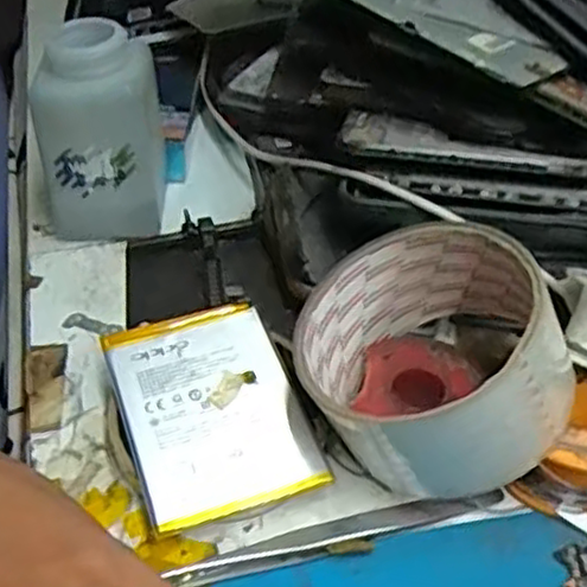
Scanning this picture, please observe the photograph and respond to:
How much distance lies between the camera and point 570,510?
11.07 inches

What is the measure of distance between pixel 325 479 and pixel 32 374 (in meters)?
0.14

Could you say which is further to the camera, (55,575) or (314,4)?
(314,4)

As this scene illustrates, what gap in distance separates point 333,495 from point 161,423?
0.07 metres

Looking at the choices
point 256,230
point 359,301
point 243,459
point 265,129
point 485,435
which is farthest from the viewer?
point 265,129

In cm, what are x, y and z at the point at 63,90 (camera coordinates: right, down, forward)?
(-10.2, -9.0, 35.3)

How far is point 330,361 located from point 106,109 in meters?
0.15

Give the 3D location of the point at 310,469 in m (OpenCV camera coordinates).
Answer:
(0.006, 0.061, 0.275)

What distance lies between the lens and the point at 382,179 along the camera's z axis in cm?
33.9

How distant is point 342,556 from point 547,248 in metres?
0.15

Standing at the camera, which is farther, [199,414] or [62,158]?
[62,158]

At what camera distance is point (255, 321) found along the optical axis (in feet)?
1.03

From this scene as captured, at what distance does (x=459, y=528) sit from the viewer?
0.911 ft

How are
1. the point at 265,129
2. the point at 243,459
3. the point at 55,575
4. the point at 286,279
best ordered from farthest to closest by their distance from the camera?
the point at 265,129
the point at 286,279
the point at 243,459
the point at 55,575

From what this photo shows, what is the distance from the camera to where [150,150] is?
0.36 meters

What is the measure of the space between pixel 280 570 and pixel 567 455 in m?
0.10

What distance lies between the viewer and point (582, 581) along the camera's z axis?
262 millimetres

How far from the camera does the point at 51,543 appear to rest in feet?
0.61

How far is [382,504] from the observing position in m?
0.28

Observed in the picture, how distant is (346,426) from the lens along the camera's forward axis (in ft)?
0.91

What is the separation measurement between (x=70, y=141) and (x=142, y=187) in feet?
0.14

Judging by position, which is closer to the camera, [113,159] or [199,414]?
[199,414]

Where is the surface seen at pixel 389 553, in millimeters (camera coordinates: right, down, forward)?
(32, 87, 268)
